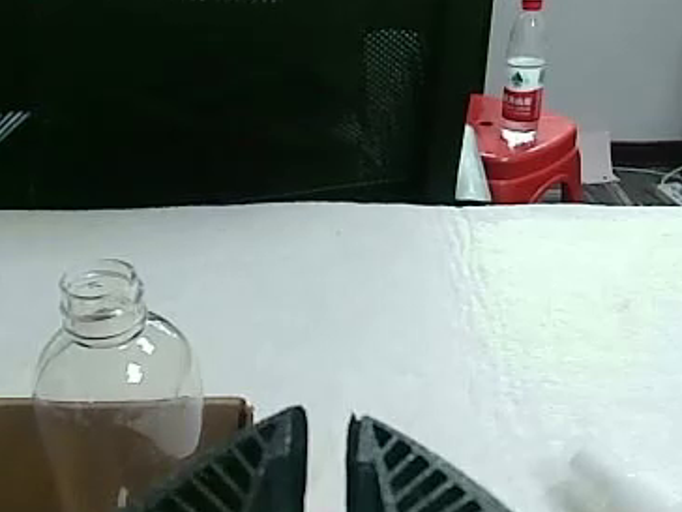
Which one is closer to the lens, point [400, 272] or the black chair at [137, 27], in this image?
Point [400, 272] is the nearer one.
